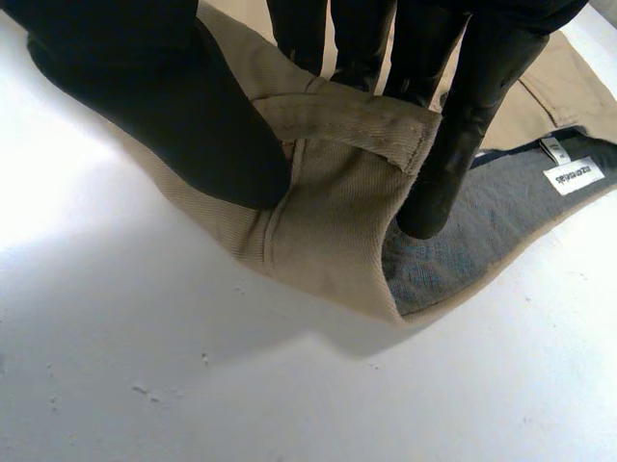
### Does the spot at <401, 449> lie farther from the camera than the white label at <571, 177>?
Nope

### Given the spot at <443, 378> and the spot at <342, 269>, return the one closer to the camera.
The spot at <342, 269>

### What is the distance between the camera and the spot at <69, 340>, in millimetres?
91 mm

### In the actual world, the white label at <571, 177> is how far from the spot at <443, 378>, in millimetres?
162 mm

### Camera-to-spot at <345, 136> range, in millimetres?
92 mm

